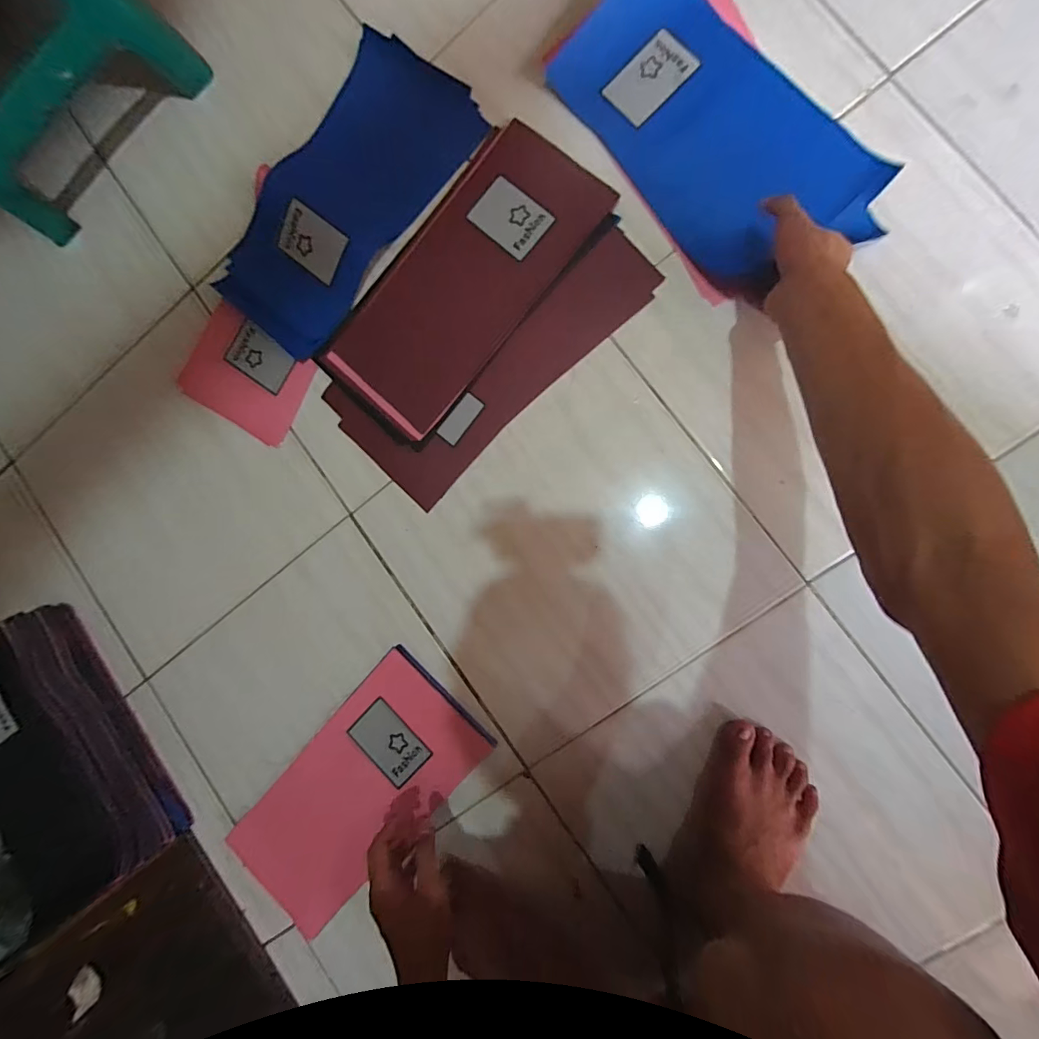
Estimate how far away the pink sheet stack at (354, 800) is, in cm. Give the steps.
Endpoints: (450, 694), (263, 888)
Actual size: about 34.9 cm
Size in the image = sqrt((450 - 263)^2 + (888 - 694)^2) = 269 px
Focal length: about 460 px
Depth = focal length * actual size / size in the image = 460 * 34.9 / 269 = 59.7 cm
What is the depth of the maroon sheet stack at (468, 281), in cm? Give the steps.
Endpoints: (567, 154), (364, 401)
Actual size: about 39.9 cm
Size in the image = sqrt((567 - 364)^2 + (401 - 154)^2) = 320 px
Depth = focal length * actual size / size in the image = 460 * 39.9 / 320 = 57.4 cm
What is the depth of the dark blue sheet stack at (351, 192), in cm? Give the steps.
Endpoints: (437, 67), (260, 329)
Actual size: about 40.6 cm
Size in the image = sqrt((437 - 260)^2 + (329 - 67)^2) = 316 px
Depth = focal length * actual size / size in the image = 460 * 40.6 / 316 = 59.1 cm
